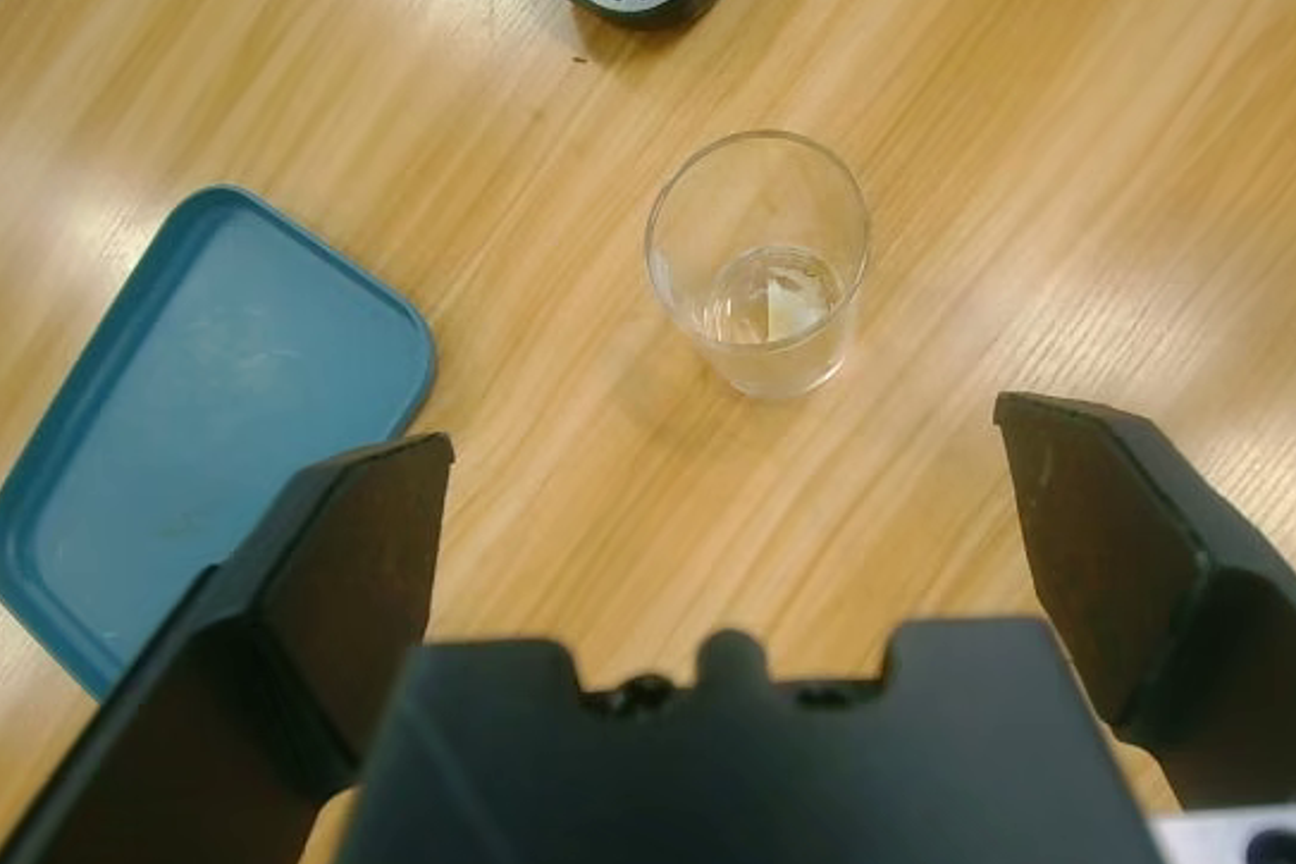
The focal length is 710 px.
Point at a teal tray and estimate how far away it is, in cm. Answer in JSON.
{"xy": [189, 426], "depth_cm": 34.6}
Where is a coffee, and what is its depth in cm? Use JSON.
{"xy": [772, 304], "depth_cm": 30.5}
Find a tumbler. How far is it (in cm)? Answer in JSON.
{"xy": [760, 258], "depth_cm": 30.7}
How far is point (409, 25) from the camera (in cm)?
35.0
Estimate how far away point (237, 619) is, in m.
0.070
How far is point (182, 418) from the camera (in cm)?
34.7
